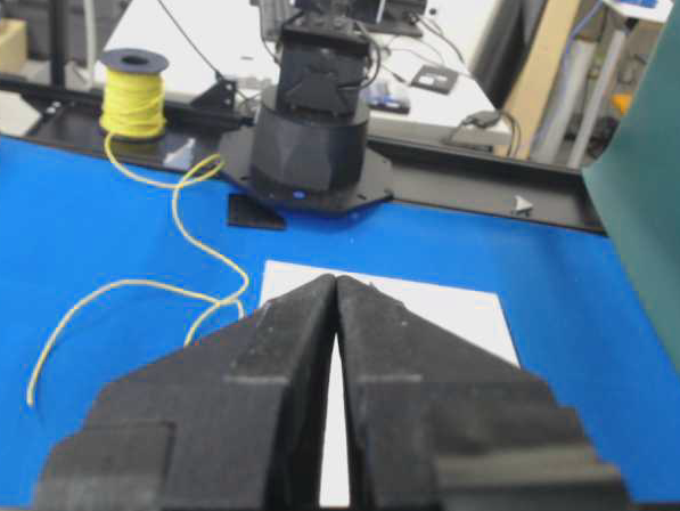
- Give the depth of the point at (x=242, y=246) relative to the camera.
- About 68 centimetres from the camera.
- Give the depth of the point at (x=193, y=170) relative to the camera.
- About 77 centimetres from the camera.
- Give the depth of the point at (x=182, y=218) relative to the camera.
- About 71 centimetres from the camera.
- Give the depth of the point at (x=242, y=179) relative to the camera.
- About 73 centimetres from the camera.
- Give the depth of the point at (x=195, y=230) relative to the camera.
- About 70 centimetres from the camera.
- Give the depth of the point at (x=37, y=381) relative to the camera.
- About 49 centimetres from the camera.
